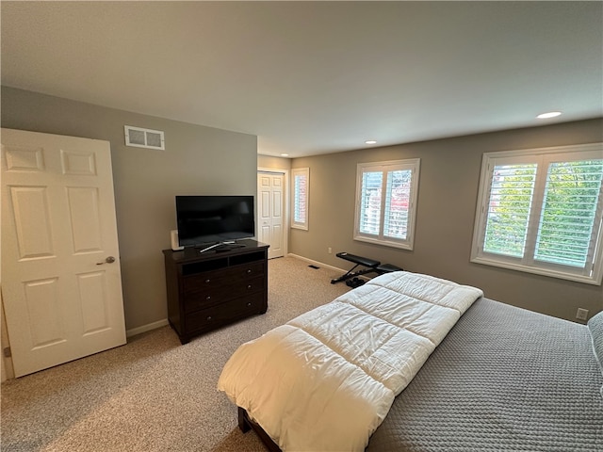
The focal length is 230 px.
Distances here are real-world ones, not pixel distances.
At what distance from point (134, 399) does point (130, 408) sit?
0.24 ft

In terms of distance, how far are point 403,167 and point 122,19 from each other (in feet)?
11.9

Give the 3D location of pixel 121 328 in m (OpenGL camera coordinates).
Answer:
(-1.82, -1.03, -2.33)

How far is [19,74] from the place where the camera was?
5.26 feet

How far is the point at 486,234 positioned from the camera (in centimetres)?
300

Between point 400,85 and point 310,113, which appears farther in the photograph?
point 310,113

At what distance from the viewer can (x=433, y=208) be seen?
11.3 feet

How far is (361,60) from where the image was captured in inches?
54.9

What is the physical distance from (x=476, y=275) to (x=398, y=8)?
3284 millimetres

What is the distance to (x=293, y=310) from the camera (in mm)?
3133

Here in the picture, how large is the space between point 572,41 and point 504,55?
10.8 inches

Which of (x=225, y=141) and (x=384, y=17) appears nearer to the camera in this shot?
(x=384, y=17)

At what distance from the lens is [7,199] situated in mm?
1743

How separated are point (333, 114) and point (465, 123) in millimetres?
1528

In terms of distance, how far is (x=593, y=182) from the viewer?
2.35 metres

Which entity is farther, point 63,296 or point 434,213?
point 434,213

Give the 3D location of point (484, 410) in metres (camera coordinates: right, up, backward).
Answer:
(0.76, -0.77, -0.97)

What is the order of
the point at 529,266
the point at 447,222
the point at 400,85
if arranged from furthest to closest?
the point at 447,222 > the point at 529,266 > the point at 400,85

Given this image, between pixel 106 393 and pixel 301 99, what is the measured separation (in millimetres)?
2813

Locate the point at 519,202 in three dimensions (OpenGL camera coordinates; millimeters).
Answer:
(2590, 274, -2750)

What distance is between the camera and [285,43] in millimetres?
1250

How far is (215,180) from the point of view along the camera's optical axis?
118 inches

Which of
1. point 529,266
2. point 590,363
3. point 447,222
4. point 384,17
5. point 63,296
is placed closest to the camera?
point 384,17
